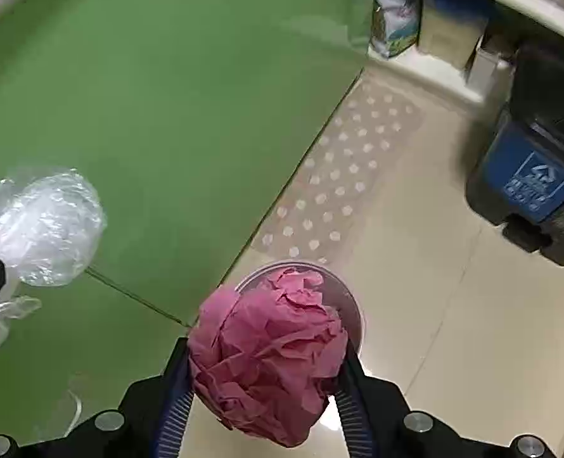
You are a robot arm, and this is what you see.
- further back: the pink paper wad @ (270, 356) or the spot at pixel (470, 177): spot at pixel (470, 177)
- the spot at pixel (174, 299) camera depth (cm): 63.3
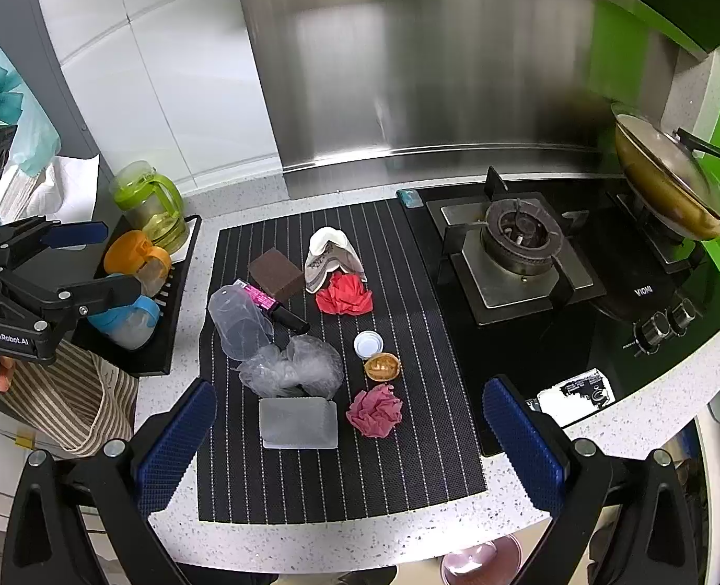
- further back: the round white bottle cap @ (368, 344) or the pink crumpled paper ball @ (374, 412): round white bottle cap
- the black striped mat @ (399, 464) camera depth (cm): 28.6
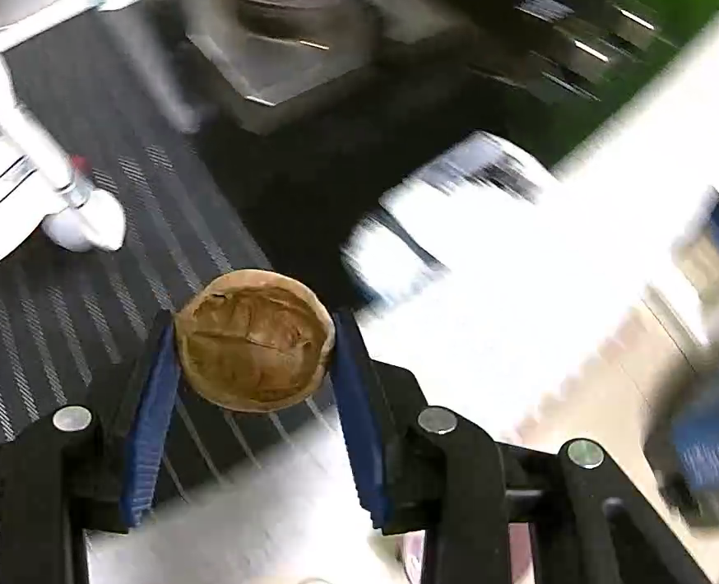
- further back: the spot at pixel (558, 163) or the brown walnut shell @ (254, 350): spot at pixel (558, 163)
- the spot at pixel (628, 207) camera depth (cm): 33.0
